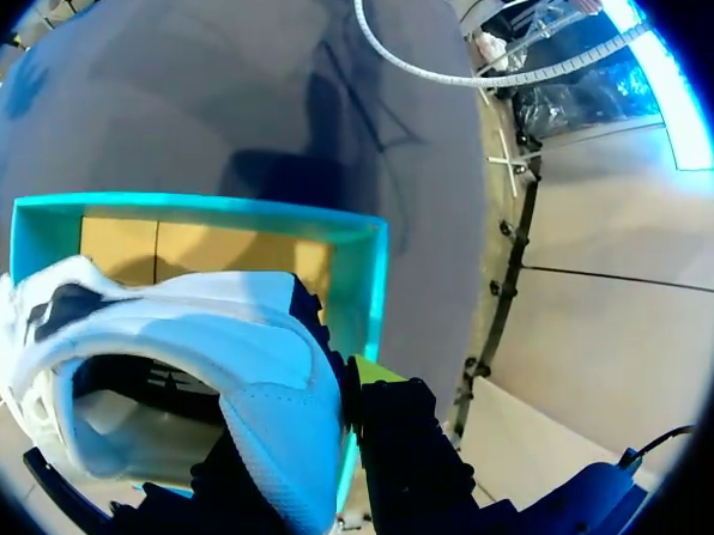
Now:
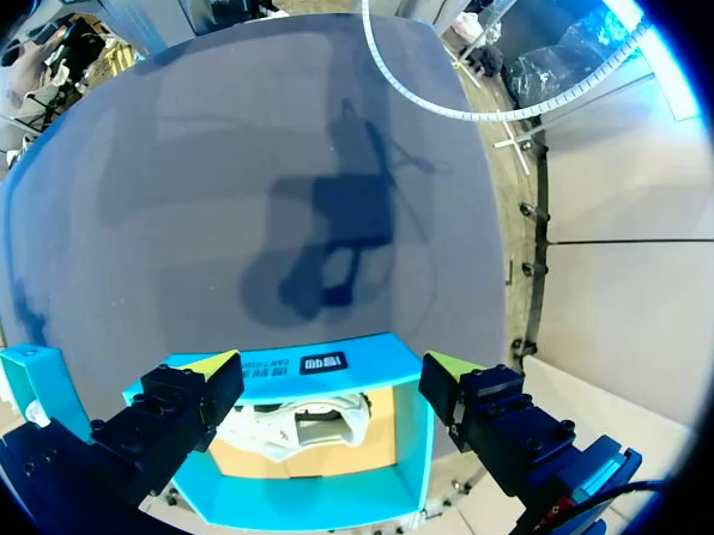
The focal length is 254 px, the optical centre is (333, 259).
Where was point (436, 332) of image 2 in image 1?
[394, 252]
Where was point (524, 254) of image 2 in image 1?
[494, 272]
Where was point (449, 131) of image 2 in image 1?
[445, 70]
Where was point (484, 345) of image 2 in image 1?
[451, 297]
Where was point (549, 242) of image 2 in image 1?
[523, 265]
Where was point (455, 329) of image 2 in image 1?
[419, 260]
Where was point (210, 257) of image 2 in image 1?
[166, 106]
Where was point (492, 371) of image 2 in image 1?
on the gripper
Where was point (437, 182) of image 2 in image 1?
[423, 100]
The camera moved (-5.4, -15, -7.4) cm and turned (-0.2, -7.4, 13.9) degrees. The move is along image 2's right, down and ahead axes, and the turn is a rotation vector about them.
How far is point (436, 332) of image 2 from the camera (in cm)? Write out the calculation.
Match in image 1: (394, 252)
Lens distortion: too large to triangulate
Depth ≈ 37.5 cm
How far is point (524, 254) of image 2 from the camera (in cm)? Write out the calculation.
Match in image 1: (494, 272)
Lens distortion: too large to triangulate
Depth ≈ 124.3 cm
